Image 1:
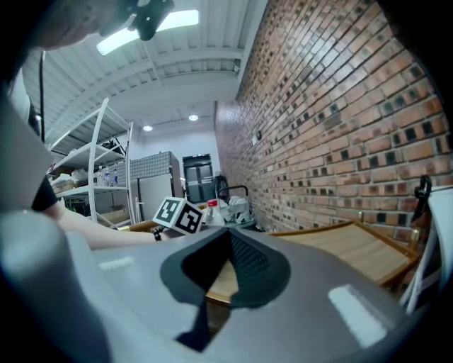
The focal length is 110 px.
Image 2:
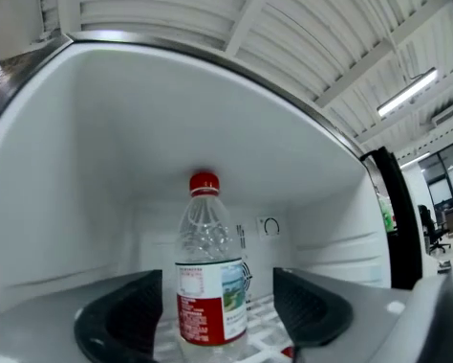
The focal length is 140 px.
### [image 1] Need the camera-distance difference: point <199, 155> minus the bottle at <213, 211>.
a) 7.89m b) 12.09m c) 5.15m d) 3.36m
c

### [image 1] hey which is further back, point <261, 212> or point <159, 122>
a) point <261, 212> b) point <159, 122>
b

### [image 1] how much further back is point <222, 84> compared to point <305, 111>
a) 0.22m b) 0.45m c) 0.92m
c

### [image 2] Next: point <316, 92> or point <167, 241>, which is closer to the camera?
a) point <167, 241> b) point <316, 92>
a

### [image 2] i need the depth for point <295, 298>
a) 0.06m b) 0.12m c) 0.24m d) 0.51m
a

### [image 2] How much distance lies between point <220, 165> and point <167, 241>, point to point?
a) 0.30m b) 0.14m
b

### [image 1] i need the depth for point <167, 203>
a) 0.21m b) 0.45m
a

